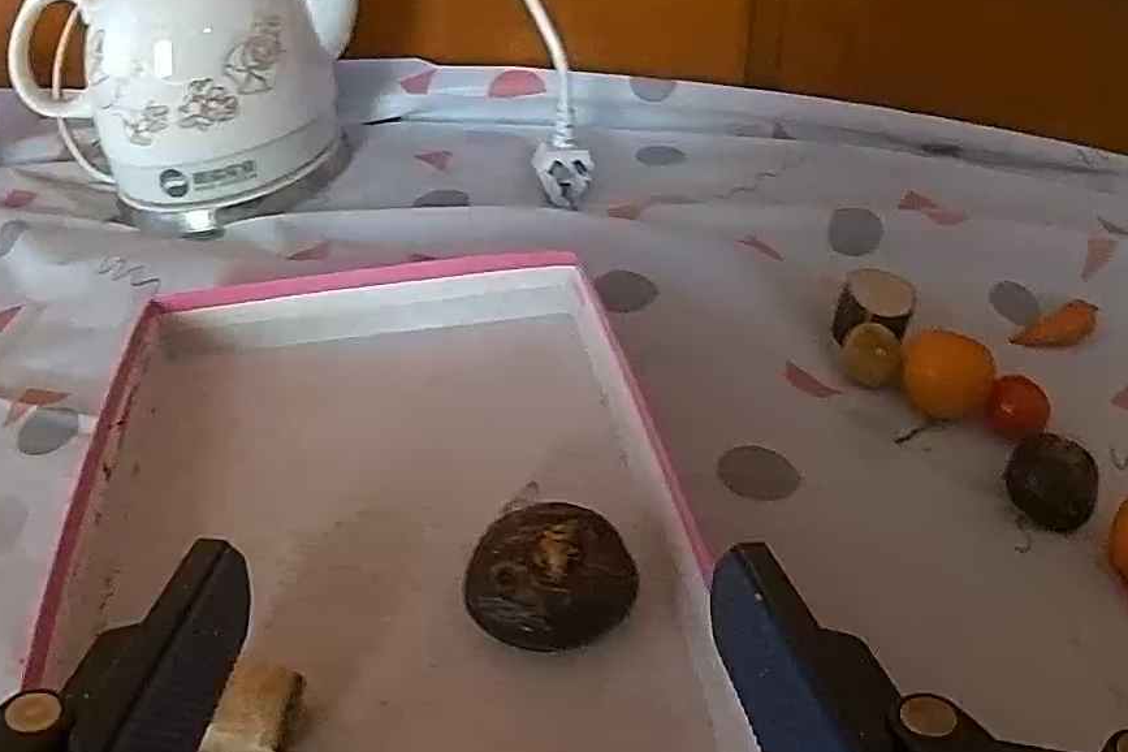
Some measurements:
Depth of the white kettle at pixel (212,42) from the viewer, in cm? 38.3 cm
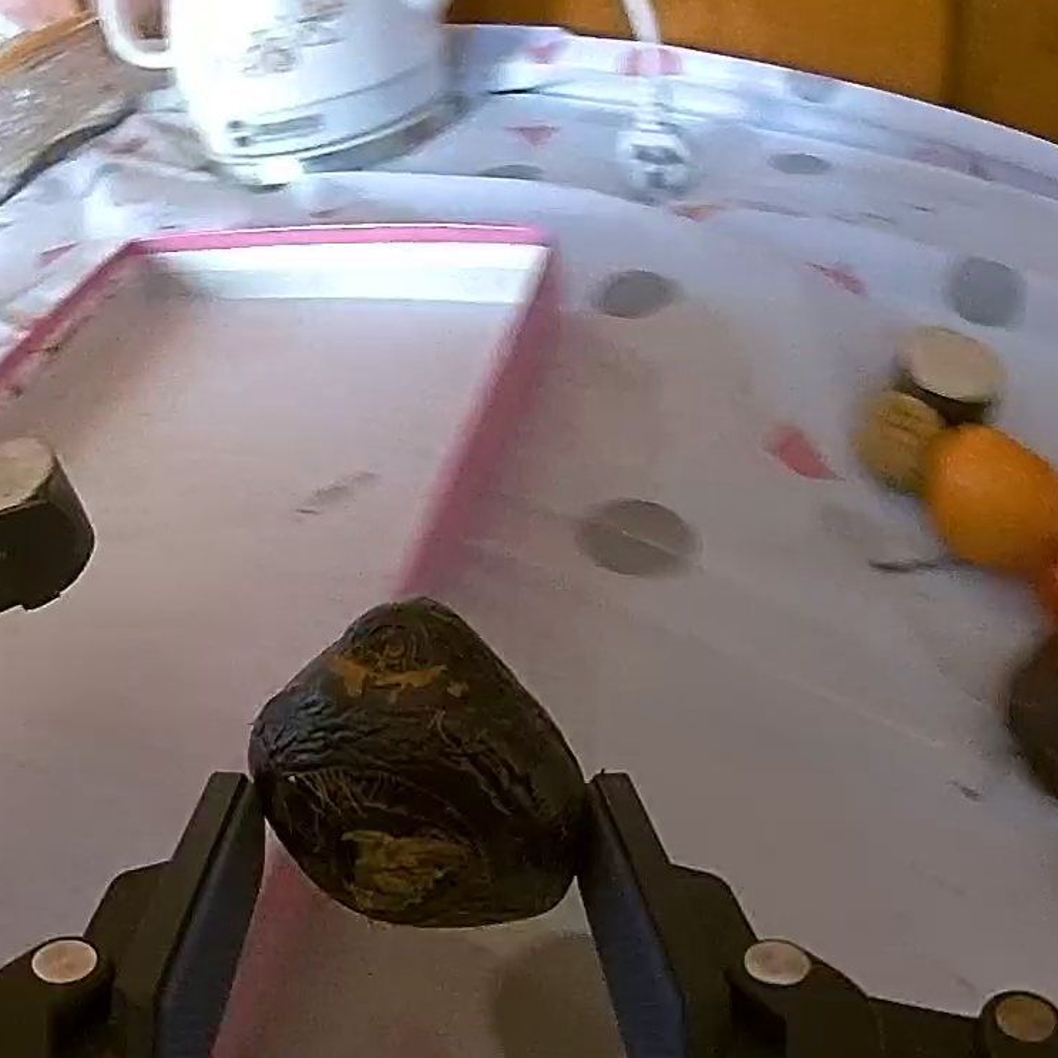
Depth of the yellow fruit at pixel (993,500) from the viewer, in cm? 18.9 cm
